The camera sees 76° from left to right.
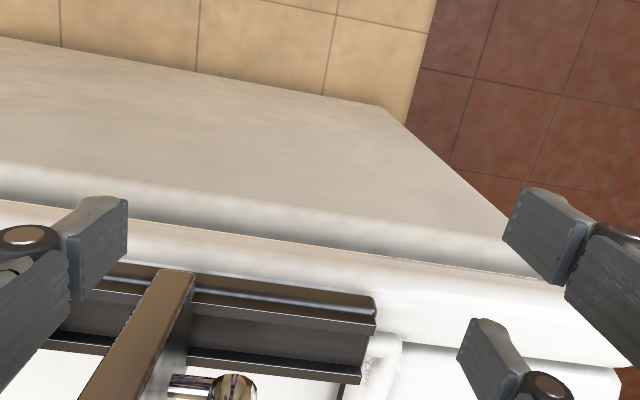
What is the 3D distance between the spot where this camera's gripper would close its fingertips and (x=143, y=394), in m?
0.08

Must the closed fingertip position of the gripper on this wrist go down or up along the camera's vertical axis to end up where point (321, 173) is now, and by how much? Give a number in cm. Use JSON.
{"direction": "up", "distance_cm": 4.6}

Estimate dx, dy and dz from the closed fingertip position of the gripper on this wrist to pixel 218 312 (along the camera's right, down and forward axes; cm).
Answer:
(-5.2, 4.0, 7.0)

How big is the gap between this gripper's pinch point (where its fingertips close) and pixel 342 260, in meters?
0.12

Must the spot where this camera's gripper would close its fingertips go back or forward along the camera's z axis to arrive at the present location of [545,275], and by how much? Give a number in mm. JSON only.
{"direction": "back", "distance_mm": 27}

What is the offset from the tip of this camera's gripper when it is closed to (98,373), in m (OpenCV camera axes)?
(-0.078, 0.043, 0.001)

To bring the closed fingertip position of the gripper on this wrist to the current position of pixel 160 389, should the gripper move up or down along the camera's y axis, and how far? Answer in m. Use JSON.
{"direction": "down", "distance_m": 0.061}

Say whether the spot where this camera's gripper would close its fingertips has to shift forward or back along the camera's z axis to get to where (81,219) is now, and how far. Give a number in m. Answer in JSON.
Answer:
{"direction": "back", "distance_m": 0.030}

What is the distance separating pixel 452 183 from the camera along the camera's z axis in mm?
478

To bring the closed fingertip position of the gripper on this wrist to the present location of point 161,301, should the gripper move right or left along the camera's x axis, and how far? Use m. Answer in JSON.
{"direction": "left", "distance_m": 0.071}

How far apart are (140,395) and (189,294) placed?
0.214 feet

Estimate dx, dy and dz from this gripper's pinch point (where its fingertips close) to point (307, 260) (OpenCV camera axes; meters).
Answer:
(-0.006, 0.018, 0.106)

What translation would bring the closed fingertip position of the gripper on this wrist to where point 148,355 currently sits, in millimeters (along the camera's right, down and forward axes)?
(-65, 41, 13)

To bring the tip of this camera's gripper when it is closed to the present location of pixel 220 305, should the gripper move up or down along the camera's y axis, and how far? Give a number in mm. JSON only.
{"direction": "down", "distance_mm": 36}

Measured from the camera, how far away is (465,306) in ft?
0.83

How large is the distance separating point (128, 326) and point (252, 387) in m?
0.06

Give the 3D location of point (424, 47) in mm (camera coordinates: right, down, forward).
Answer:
(260, -379, 1016)

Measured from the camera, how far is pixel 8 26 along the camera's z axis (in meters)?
0.97

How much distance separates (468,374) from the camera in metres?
0.15
